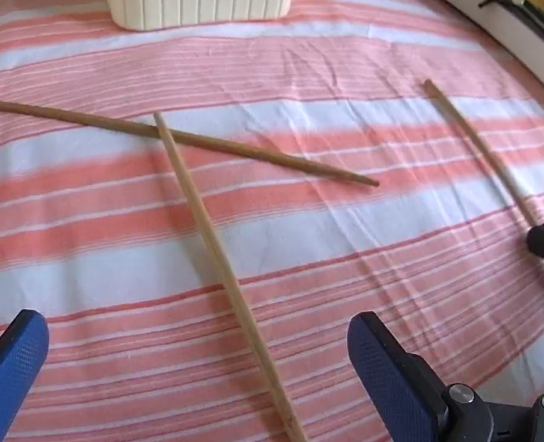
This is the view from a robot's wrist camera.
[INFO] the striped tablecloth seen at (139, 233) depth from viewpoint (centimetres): 15.7
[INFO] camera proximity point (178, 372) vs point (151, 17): point (178, 372)
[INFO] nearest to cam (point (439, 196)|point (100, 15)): point (439, 196)
